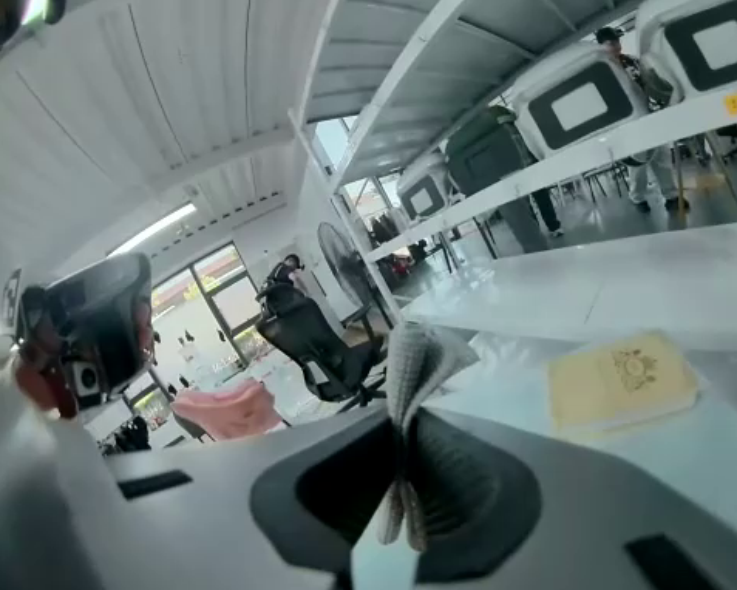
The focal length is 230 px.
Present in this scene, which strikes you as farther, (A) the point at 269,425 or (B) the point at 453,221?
(A) the point at 269,425

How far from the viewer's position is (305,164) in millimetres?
3084

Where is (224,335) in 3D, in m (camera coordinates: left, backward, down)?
(2.572, -3.866, 0.726)

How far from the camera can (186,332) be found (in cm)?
349.7

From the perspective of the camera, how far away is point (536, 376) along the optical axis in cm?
37.3

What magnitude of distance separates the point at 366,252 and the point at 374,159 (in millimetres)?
478

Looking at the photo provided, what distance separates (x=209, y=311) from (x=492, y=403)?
4.574m

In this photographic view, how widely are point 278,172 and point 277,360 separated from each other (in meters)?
3.014

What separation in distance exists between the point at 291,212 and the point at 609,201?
16.953ft

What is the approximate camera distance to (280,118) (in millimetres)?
2191

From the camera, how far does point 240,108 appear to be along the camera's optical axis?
1762 millimetres

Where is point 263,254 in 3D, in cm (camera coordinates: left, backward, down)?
(180.5, -383.5, -68.8)

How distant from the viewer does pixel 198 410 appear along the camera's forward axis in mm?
1455

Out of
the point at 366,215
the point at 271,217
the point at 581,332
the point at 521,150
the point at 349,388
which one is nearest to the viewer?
the point at 581,332

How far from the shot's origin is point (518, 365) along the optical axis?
101.3 cm

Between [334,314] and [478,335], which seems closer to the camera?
[478,335]

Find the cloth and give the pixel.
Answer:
(417, 357)

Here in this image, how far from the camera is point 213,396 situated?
165.1 cm
